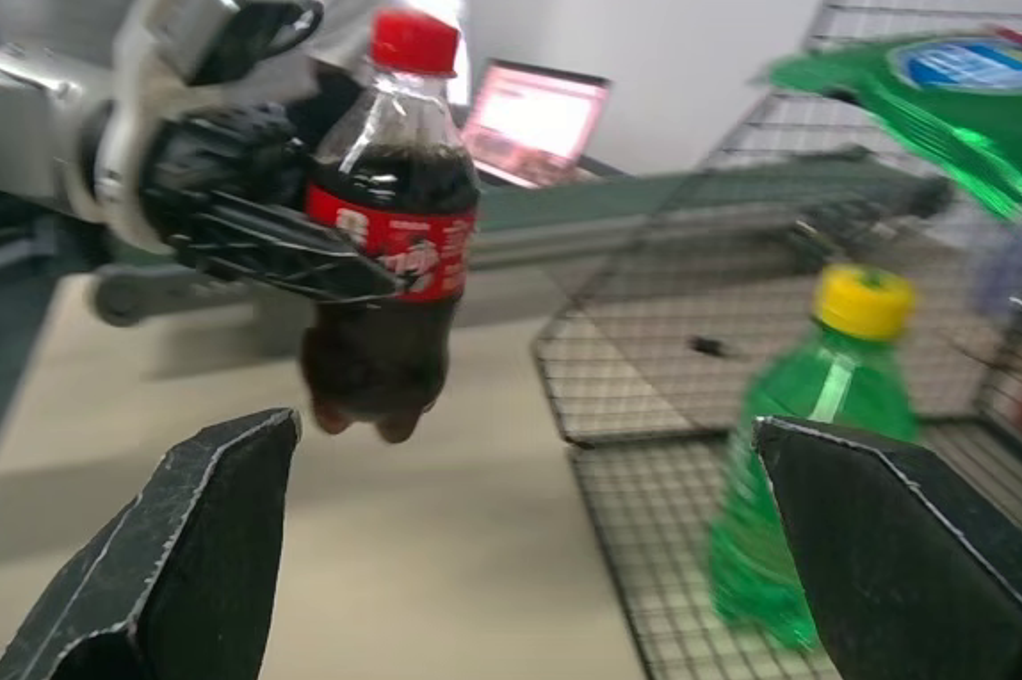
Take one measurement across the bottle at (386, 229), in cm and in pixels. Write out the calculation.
Actual size ≈ 15.5 cm
Edge pixels: (355, 421), (422, 15)
Size in the image = √((422 − 355)² + (421 − 15)²) = 411 px
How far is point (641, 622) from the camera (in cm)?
30.6
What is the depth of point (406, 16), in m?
0.229
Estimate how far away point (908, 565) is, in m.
0.071
